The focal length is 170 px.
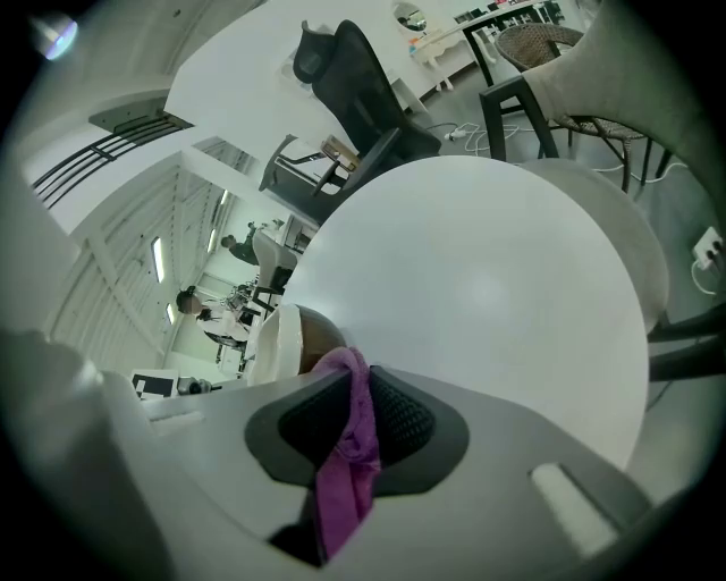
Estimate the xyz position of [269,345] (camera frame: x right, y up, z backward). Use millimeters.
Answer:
(-101, -70, -168)

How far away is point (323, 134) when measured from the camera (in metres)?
2.204

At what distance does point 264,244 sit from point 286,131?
248.1cm

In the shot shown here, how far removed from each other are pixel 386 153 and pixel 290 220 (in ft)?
7.536

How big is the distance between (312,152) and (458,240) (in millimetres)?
2137

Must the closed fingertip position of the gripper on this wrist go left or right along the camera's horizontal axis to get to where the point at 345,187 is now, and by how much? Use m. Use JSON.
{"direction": "left", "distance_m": 0.041}

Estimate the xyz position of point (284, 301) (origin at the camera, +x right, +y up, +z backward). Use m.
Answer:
(-0.183, -0.048, -0.383)

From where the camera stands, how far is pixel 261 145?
7.110ft

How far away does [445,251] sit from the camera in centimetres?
11.9

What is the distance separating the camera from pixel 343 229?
10.48 inches

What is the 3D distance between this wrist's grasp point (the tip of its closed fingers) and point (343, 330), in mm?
77

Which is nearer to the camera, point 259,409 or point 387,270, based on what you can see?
point 259,409

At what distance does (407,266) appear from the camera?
0.142 m

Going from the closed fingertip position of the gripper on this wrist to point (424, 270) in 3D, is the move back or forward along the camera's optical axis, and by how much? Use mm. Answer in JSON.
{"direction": "forward", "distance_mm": 22}

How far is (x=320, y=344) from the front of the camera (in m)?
0.127

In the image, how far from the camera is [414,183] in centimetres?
17.0

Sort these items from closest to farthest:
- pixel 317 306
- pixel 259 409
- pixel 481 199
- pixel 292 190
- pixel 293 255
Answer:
pixel 259 409
pixel 481 199
pixel 317 306
pixel 293 255
pixel 292 190

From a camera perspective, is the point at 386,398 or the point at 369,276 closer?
the point at 386,398

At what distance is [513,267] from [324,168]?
7.031 ft

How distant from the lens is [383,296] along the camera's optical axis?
15.2 cm

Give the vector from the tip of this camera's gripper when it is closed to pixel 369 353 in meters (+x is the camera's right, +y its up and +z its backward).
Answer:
(0.013, -0.010, -0.036)

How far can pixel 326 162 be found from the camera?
171.3 cm

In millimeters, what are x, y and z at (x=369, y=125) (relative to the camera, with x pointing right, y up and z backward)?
(31, 700, -620)

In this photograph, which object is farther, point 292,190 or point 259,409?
point 292,190

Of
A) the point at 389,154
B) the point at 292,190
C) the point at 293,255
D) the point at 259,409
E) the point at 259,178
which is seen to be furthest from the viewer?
the point at 259,178

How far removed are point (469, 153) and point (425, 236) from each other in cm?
148.3

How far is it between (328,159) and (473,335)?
2.195 meters
